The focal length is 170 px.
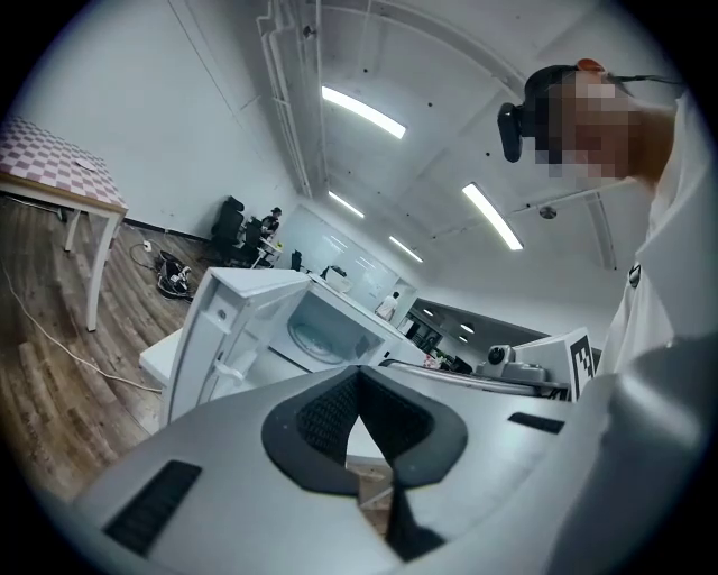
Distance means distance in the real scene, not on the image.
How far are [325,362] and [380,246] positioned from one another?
5469 mm

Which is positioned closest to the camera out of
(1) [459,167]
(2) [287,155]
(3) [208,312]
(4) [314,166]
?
(3) [208,312]

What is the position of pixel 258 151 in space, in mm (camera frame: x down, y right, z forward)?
(-2691, -1986, 2577)

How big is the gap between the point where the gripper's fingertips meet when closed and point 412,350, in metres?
0.430

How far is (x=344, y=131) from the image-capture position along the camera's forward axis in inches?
118.81

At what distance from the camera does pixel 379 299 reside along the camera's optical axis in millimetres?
5725

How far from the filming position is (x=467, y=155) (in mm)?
2003

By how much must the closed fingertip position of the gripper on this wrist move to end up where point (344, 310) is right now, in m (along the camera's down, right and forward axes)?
(0.018, -0.045, 0.364)

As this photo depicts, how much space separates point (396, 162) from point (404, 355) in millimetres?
3958

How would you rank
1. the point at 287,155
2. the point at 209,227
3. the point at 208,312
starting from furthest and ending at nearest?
the point at 287,155
the point at 209,227
the point at 208,312

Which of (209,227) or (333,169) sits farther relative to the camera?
(333,169)

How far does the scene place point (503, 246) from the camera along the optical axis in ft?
10.149

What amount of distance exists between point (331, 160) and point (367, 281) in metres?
3.987

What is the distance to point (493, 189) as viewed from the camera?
7.221 ft

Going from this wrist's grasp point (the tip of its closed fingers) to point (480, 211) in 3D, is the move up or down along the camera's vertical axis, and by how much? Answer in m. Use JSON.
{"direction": "up", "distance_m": 1.555}

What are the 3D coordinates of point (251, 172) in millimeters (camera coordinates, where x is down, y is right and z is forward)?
(-2374, -2224, 2831)

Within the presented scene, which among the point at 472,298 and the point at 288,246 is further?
the point at 288,246

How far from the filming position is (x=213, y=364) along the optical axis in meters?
0.098

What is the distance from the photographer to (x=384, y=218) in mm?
5454

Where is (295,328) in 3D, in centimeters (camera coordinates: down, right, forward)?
(16.2, -23.4, 60.7)

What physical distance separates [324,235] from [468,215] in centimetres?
424.7

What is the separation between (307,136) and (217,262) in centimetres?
346.3

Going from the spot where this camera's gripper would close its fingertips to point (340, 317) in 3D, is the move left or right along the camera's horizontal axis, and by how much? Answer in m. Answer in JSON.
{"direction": "left", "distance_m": 0.078}

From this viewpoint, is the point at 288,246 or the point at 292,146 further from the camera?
the point at 288,246

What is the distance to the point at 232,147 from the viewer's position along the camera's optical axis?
2009mm

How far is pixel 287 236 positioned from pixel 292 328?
551.3 centimetres

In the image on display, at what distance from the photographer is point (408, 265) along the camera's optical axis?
5.768 metres
